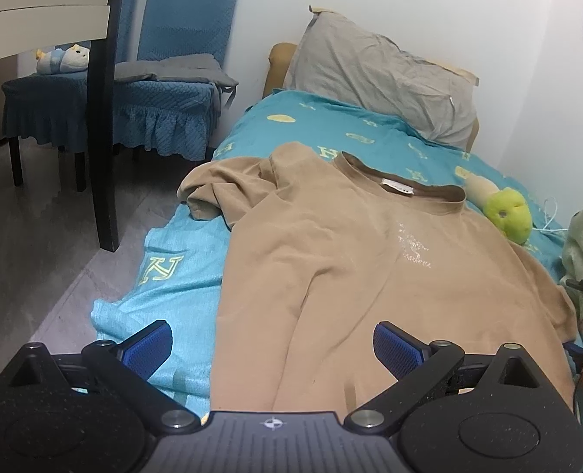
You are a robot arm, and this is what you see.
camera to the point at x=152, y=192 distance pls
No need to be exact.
108 cm.
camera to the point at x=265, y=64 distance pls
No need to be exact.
113 cm.
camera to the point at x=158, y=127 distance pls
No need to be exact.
87 cm.
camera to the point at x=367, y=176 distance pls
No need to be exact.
54 cm.
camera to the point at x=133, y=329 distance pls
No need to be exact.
21 cm.
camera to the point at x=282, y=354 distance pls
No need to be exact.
21 cm.
